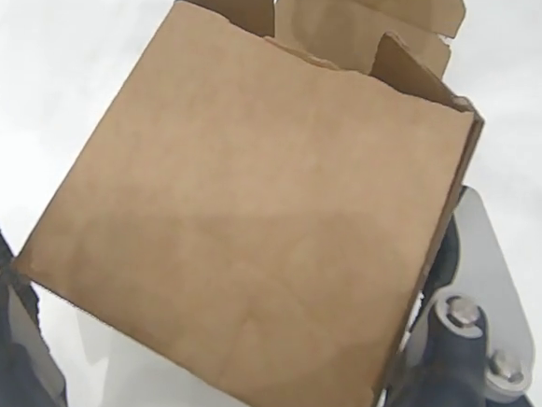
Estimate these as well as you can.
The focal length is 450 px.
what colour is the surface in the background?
It's white.

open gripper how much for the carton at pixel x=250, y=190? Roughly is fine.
0.08 meters.

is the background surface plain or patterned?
It looks plain, with no pattern on it.

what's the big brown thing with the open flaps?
a cardboard box

